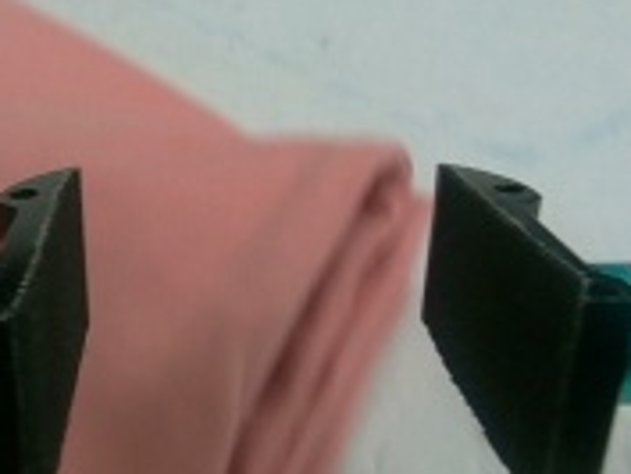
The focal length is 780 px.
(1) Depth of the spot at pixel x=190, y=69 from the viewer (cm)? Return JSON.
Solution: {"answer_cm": 20.8}
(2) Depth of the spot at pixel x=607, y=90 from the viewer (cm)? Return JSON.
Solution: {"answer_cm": 21.0}
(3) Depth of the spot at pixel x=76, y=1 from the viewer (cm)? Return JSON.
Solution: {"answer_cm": 22.3}
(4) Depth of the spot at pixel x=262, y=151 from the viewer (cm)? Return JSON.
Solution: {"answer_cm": 18.6}
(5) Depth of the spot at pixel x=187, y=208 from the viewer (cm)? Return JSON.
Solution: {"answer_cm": 17.4}
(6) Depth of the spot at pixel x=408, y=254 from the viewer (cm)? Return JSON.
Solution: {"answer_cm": 17.7}
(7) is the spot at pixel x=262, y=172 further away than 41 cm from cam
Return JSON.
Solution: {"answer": false}
